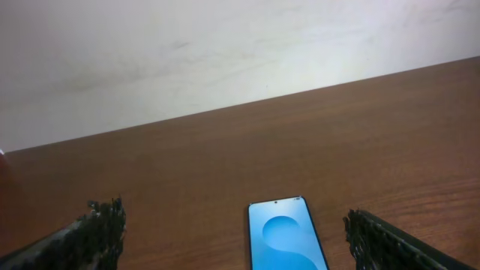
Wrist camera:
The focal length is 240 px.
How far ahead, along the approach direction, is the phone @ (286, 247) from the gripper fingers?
about 11.5 centimetres
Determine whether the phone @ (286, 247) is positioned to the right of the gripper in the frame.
yes
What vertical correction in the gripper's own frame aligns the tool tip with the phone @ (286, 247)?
15.6 centimetres down
